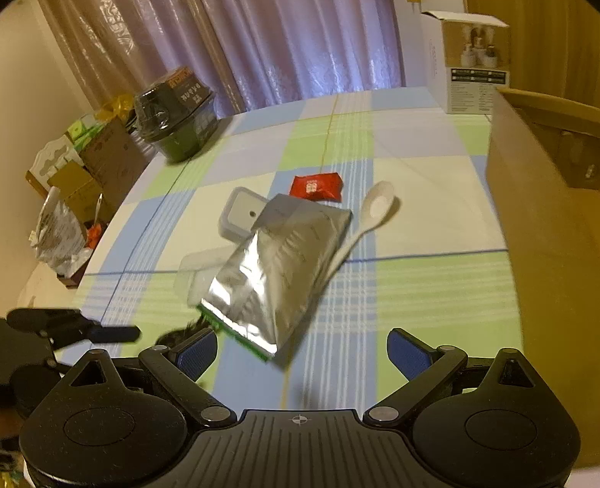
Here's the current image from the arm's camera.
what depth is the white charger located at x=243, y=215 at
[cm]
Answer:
31
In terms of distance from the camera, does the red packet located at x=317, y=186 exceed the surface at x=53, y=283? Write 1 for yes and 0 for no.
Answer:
0
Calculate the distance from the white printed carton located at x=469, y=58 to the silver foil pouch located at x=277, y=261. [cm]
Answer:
45
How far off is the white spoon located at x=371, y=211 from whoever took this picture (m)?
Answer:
0.32
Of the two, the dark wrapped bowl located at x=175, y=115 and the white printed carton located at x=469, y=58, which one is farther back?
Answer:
dark wrapped bowl
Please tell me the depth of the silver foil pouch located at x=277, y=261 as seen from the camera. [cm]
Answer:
25
